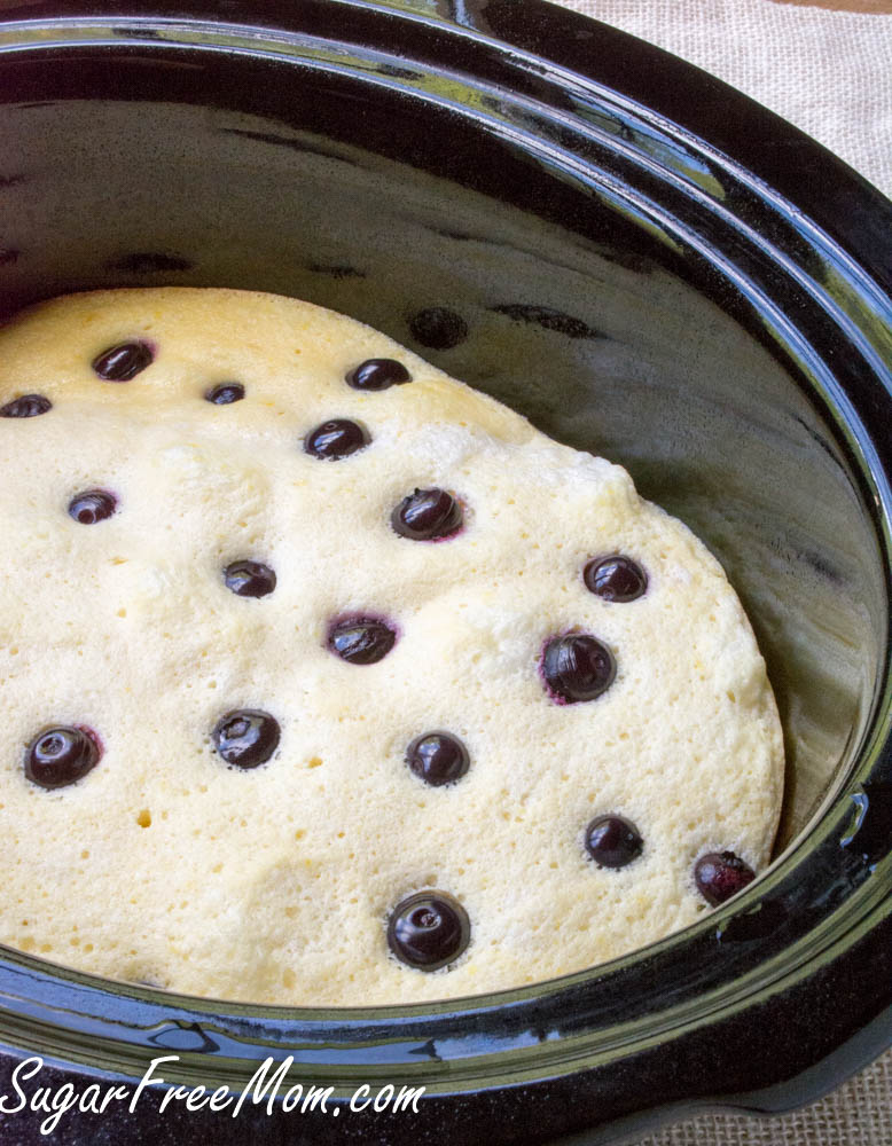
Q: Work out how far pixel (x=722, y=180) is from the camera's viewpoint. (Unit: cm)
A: 34.6 cm
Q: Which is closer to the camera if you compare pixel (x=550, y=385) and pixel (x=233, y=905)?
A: Pixel (x=233, y=905)
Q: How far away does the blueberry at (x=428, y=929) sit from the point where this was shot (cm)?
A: 31.8 cm
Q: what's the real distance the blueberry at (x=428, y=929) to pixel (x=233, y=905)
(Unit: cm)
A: 3.5 cm
